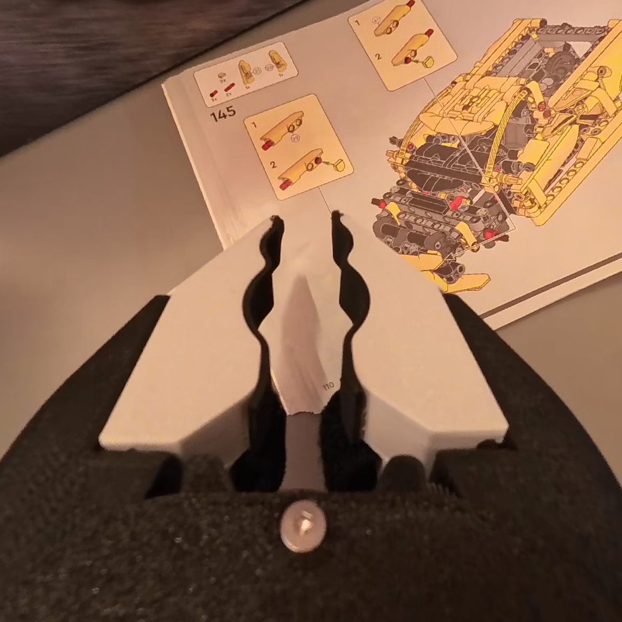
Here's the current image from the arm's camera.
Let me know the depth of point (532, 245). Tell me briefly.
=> The distance from the camera to point (532, 245) is 180 mm.
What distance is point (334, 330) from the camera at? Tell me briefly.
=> The range from the camera to point (334, 330) is 181 mm.
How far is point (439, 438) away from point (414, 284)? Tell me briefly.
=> In the real scene, point (439, 438) and point (414, 284) are separated by 41 mm, point to point.
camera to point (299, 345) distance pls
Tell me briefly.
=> Measured from the camera, point (299, 345) is 181 mm away.
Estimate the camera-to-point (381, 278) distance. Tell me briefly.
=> From the viewpoint of this photo, point (381, 278) is 100 mm away.
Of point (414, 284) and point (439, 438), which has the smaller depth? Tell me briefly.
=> From the camera's viewpoint, the closer of point (414, 284) and point (439, 438) is point (439, 438).
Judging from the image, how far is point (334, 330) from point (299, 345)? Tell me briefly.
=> distance from point (334, 330) to point (299, 345) is roughly 17 mm
